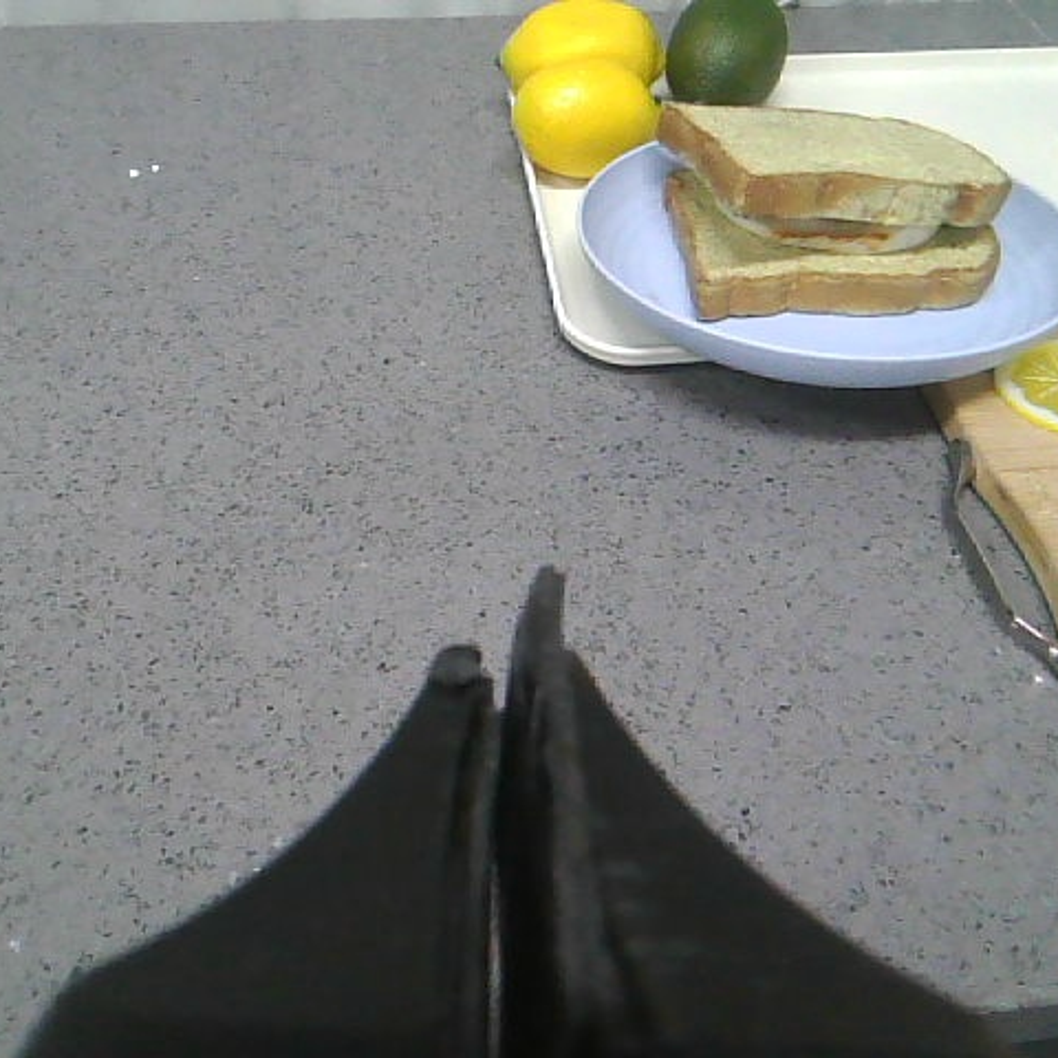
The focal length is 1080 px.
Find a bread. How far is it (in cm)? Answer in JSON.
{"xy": [746, 274], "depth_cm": 46.2}
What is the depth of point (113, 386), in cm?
46.6
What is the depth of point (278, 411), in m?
0.458
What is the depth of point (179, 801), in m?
0.337
